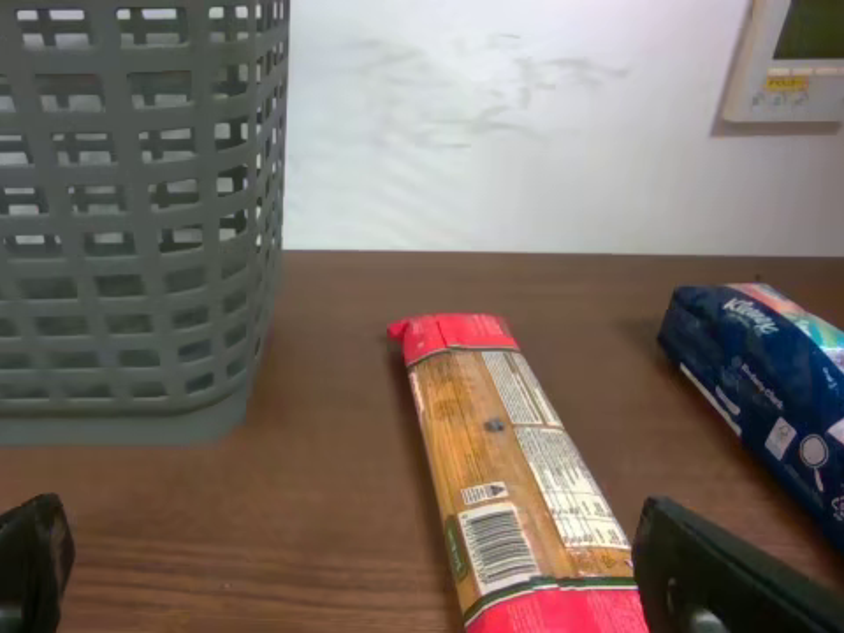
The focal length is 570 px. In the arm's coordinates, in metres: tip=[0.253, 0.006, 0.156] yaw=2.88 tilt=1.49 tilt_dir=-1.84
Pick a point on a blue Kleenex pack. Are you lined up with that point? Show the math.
Blue Kleenex pack: pixel (813, 398)
Going straight down, the gripper lands: below the picture
Offset right in the picture: about 0.254 m
Offset up in the picture: about 0.185 m
Picture right, in the arm's axes = (cos(yaw), sin(yaw)) = (cos(2.88), sin(2.88)) = (-0.966, 0.259)
Picture up, in the arm's axes = (-sin(yaw), cos(yaw)) = (-0.259, -0.966)
Move = offset right * picture right + offset up * picture up = 0.254 * (-0.966, 0.259) + 0.185 * (-0.259, -0.966) = (-0.293, -0.113) m
Goal = tip + move = (0.253, 0.006) + (-0.293, -0.113) = (-0.040, -0.107) m
Distance to move = sqrt((-0.293)^2 + (-0.113)^2) = 0.314 m
Lined up (within 0.02 m)? 0.314 >= 0.02, so no
